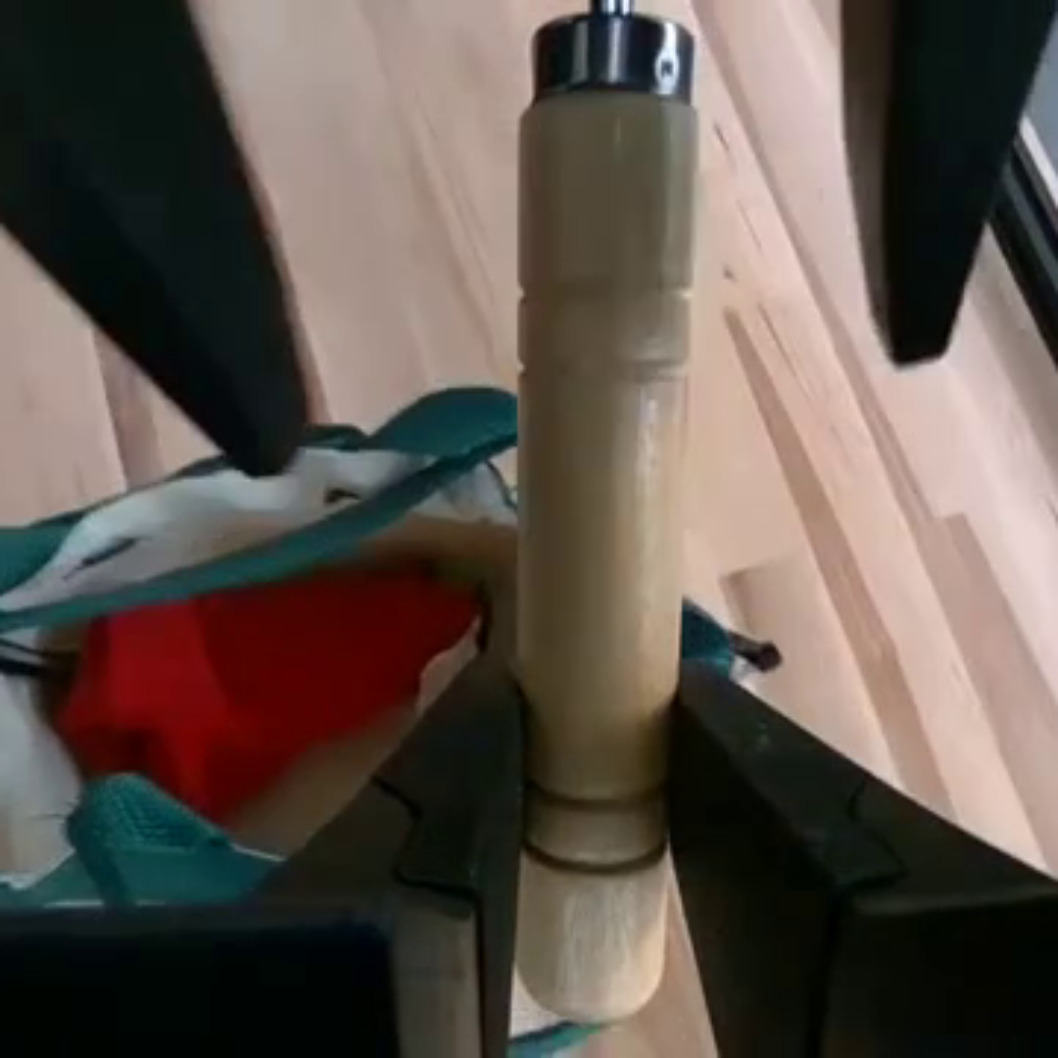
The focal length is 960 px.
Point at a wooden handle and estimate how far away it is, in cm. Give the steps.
Position in the image: (589, 733)
Edge pixels: (519, 510), (677, 511)
Size in the image = sqrt((677 - 519)**2 + (511 - 510)**2) = 158 px
Physical size ~ 1.5 cm
Depth = focal length * physical size / size in the image = 960 * 1.5 / 158 = 9.1 cm
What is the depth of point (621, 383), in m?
0.087
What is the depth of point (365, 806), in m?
0.070
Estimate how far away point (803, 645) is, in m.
0.392
